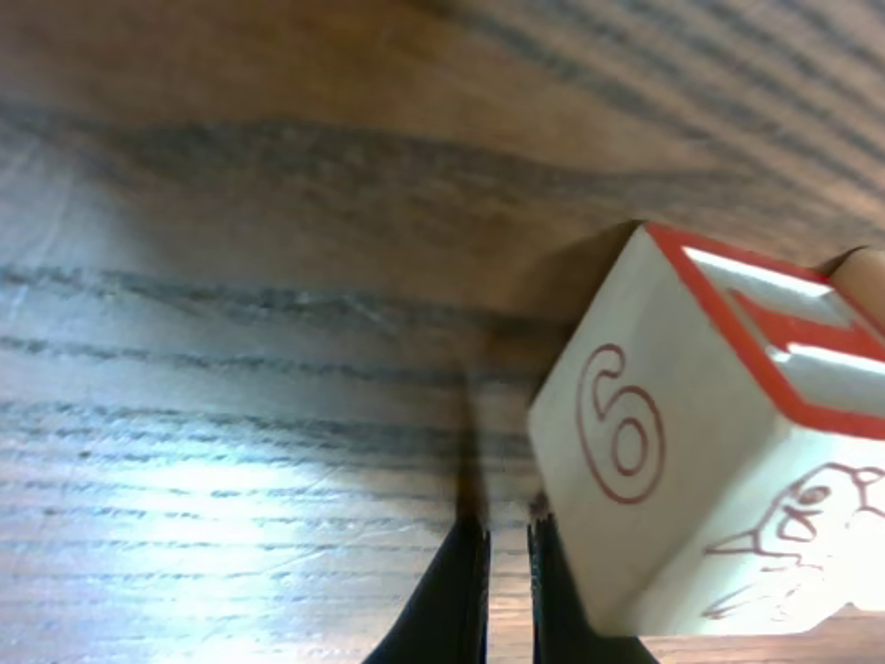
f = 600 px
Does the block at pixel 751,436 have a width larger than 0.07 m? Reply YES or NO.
NO.
